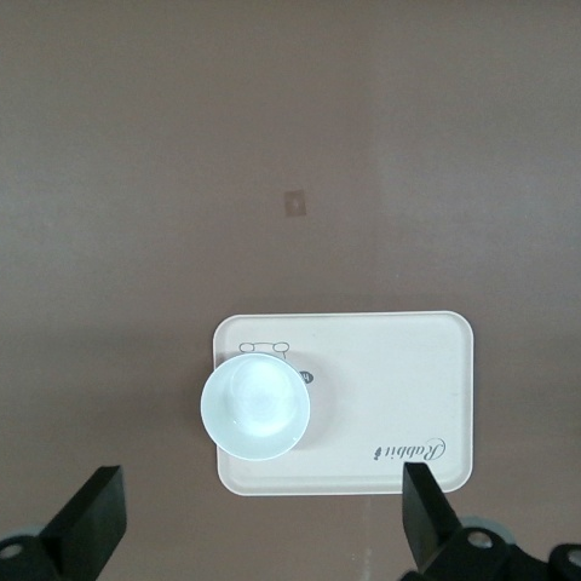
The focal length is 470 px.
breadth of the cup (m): 0.118
